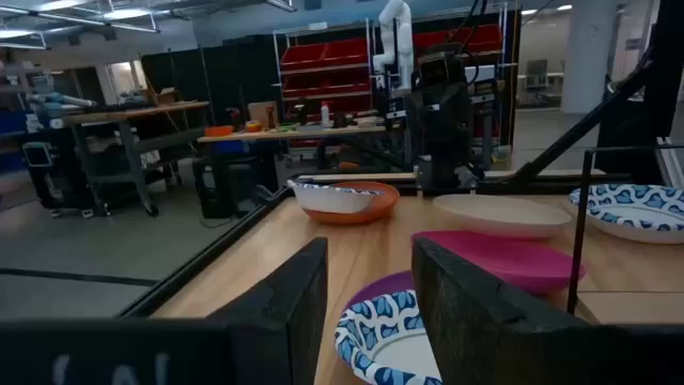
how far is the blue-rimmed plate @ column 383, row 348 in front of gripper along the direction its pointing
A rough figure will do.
I'd say 15 cm.
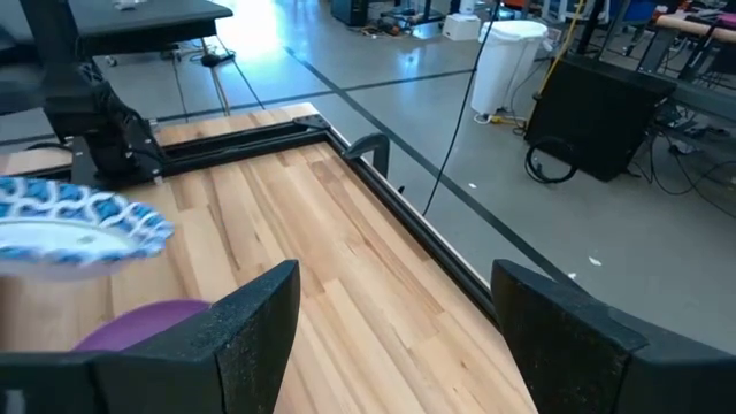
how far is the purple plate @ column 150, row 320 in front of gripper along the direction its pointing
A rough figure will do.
I'd say 25 cm.
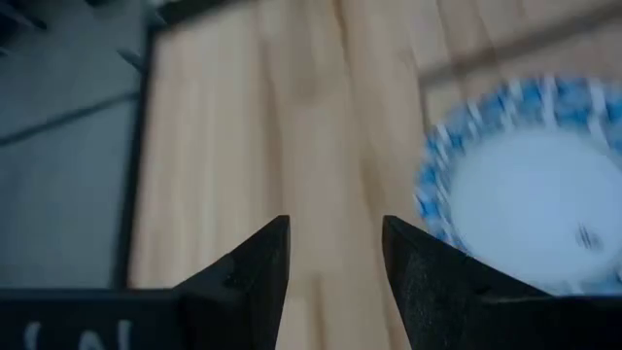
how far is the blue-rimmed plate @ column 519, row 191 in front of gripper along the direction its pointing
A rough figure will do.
I'd say 15 cm.
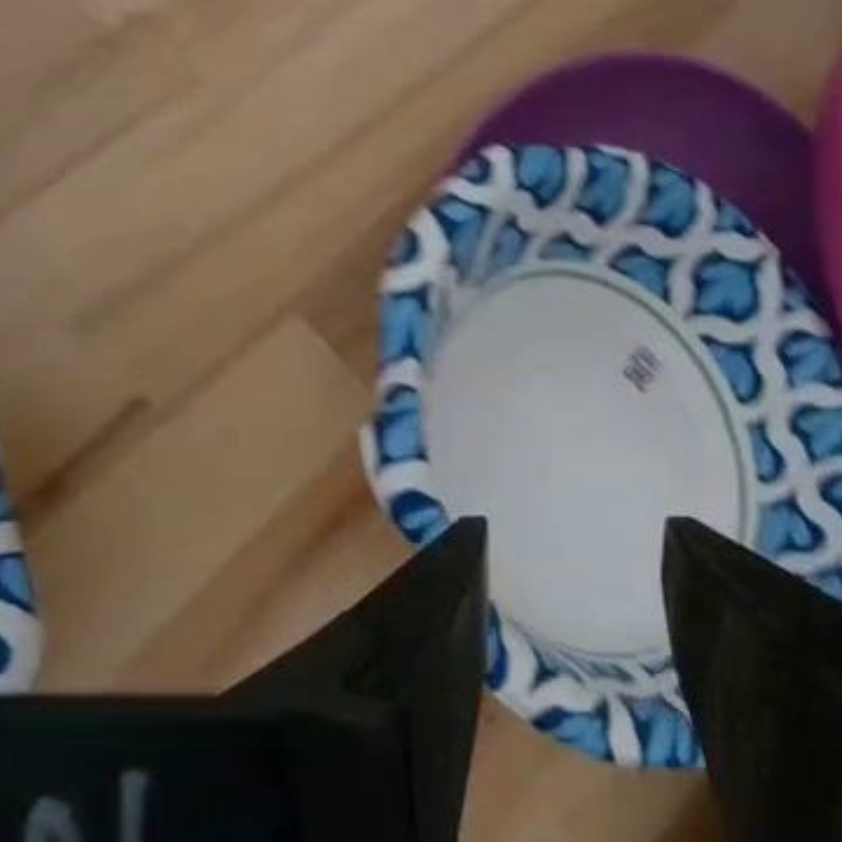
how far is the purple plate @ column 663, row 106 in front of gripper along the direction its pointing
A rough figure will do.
I'd say 20 cm.
